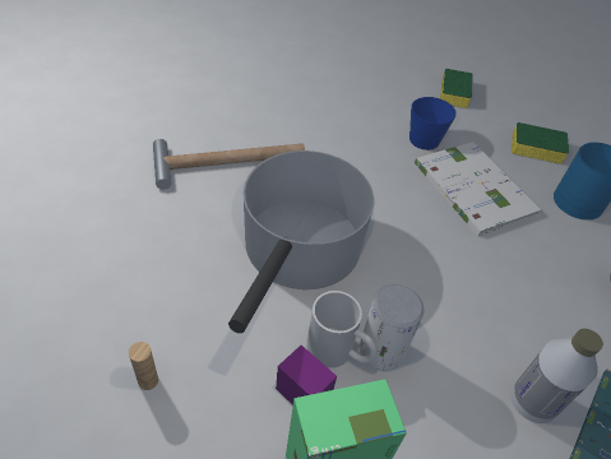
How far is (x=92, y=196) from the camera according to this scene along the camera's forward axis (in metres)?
0.96

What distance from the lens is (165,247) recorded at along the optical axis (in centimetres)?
89.8

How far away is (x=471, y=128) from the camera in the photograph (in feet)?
3.85

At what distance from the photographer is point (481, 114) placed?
1.21 metres

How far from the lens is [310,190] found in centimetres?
97.0

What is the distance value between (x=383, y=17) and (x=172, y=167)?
777 mm

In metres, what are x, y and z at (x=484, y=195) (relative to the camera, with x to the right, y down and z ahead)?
(0.325, -0.062, 1.019)

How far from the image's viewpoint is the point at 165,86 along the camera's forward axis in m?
1.19

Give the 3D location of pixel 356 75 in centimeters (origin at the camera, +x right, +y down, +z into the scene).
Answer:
(11.6, -35.2, 126.9)

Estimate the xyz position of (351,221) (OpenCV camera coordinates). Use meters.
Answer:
(0.079, -0.015, 0.958)

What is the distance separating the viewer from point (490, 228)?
3.201ft

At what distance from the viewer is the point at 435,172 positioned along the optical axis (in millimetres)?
1050

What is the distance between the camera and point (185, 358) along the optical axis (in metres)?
0.77
